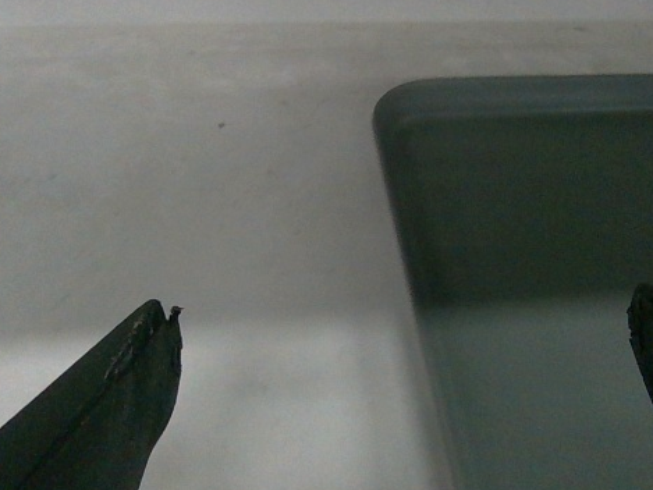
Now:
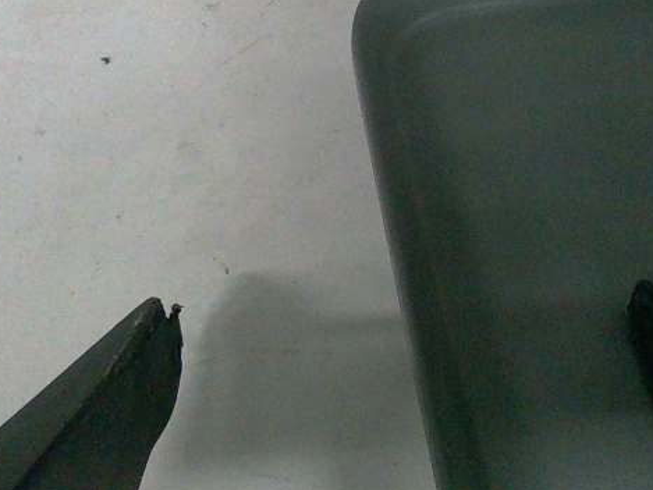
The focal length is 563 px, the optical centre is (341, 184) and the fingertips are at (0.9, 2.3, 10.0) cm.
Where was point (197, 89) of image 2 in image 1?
[275, 145]
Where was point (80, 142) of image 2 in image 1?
[204, 166]
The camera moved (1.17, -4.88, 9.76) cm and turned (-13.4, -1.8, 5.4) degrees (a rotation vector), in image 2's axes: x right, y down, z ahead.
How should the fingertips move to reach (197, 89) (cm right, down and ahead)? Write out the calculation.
In image 1: (275, 145)
Lens distortion: small
Corrected for the turn = (275, 145) rotated by (13.4, 1.8, -5.4) degrees = (281, 15)
Parallax in x = 281 - 197 = 84 px
Pixels from centre = 281 - 341 = -60 px
Depth = (focal length * move right - pixels from centre * move ahead) / parallax = (563 * 1.17 - (-60) * 9.76) / 84 = (658.71 - (-585.6)) / 84 = 1244.31 / 84 = 14.8 cm
Right of the camera = (x - centre x) * depth / focal length = (197 - 341) * 14.8 / 563 = -3.8 cm
Down from the camera = (y - centre y) * depth / focal length = (89 - 184) * 14.8 / 563 = -2.5 cm
From the fingertips = (right, down, depth) - fingertips = (-3.8, -2.5, 14.8) - (0.9, 2.3, 10.0) = (-4.7, -4.8, 4.8) cm
Between the fingers? no
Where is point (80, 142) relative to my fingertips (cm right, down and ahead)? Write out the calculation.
In image 1: (204, 166)
Lens distortion: small
Corrected for the turn = (204, 166) rotated by (13.4, 1.8, -5.4) degrees = (211, 44)
Parallax in x = 211 - 80 = 131 px
Pixels from centre = 211 - 341 = -130 px
Depth = (focal length * move right - pixels from centre * move ahead) / parallax = (563 * 1.17 - (-130) * 9.76) / 131 = (658.71 - (-1268.8)) / 131 = 1927.51 / 131 = 14.7 cm
Right of the camera = (x - centre x) * depth / focal length = (80 - 341) * 14.7 / 563 = -6.8 cm
Down from the camera = (y - centre y) * depth / focal length = (142 - 184) * 14.7 / 563 = -1.1 cm
From the fingertips = (right, down, depth) - fingertips = (-6.8, -1.1, 14.7) - (0.9, 2.3, 10.0) = (-7.7, -3.4, 4.7) cm
Between the fingers? no
